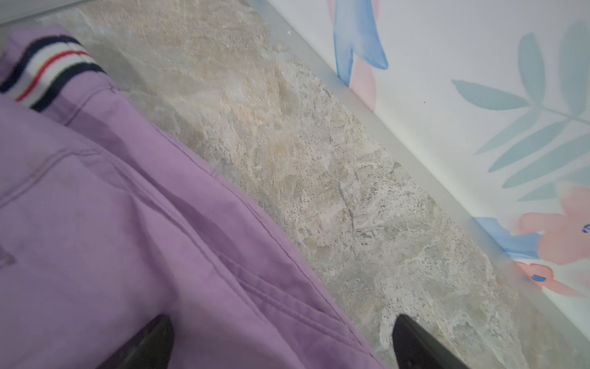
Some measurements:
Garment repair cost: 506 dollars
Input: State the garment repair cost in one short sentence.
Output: The garment repair cost is 506 dollars.
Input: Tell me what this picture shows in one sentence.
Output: A purple piece of fabric with a striped band in one corner lies on a mottled stone-like surface, beside a white area with pastel leaves and flowers, with two dark gripper tips at the bottom edge.
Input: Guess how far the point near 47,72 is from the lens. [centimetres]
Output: 10.1 centimeters.
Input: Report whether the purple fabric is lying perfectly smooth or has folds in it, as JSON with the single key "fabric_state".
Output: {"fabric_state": "has folds"}
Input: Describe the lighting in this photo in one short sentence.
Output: The lighting is dim and fairly soft, with the lower left part of the scene darkest.
